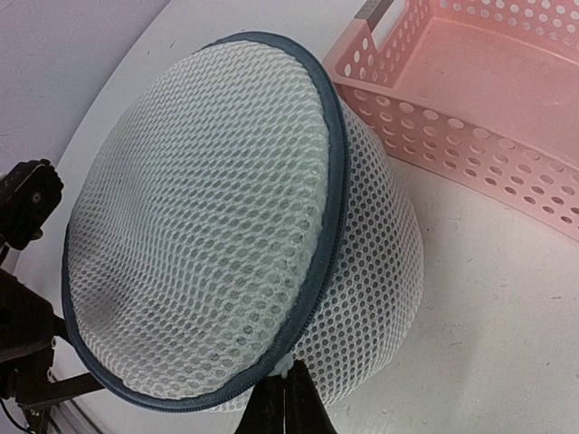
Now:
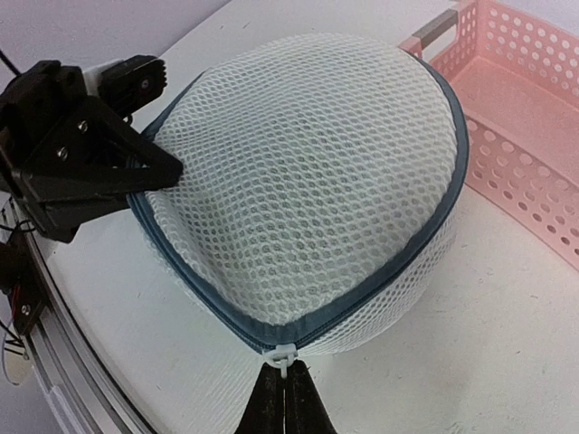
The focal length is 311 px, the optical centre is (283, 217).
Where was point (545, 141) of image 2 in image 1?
[533, 103]
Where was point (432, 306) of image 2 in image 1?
[446, 339]
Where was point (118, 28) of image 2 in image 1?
[43, 85]
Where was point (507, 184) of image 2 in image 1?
[507, 179]
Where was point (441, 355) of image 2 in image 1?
[465, 388]
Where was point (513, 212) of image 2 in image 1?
[518, 204]
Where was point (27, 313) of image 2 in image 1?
[37, 414]
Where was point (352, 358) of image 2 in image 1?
[369, 413]
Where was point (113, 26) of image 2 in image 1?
[37, 85]
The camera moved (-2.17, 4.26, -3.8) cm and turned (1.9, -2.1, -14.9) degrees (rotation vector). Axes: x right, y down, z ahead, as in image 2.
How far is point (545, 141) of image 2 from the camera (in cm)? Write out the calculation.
In image 1: (533, 103)
Lens distortion: too large to triangulate
Estimated depth ≈ 22.5 cm
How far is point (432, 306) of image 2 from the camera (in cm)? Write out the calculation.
In image 1: (446, 339)
Lens distortion: too large to triangulate
Estimated depth ≈ 19.9 cm
